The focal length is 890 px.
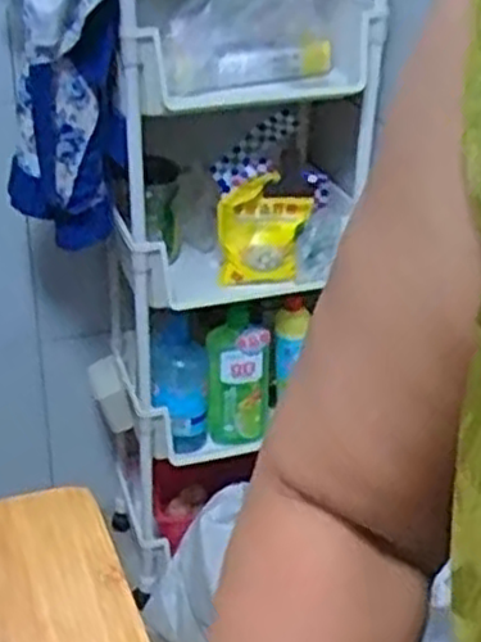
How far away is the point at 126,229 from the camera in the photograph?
1160 millimetres

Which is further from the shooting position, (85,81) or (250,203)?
(250,203)

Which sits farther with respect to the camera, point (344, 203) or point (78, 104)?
point (344, 203)

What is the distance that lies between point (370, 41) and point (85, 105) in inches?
14.03

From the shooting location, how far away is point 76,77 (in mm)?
1014

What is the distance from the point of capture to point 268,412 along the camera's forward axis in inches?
55.58

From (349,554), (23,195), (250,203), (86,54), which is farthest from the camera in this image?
(250,203)

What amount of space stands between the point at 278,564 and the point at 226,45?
2.993 ft

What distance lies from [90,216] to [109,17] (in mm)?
254

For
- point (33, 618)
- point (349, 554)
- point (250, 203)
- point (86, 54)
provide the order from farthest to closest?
1. point (250, 203)
2. point (86, 54)
3. point (33, 618)
4. point (349, 554)

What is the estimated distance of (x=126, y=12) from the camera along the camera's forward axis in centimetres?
100.4

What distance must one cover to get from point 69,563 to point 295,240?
2.633 ft

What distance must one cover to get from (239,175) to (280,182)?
6.0 cm

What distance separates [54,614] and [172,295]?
0.758m

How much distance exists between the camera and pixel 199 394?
1.360m

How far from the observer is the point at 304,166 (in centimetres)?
125.1

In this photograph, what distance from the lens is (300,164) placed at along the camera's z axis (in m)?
1.252

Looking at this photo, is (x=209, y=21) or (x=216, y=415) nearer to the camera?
(x=209, y=21)

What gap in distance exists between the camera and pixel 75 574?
51.2 cm

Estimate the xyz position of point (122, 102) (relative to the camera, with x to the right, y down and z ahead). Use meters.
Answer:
(-0.142, -0.262, 1.066)

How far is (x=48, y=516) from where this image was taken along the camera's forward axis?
54.6 centimetres

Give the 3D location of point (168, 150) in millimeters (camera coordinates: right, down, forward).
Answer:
(-105, -246, 1291)

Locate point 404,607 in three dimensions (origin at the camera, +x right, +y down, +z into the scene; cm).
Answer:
(6.4, 11.2, 35.2)
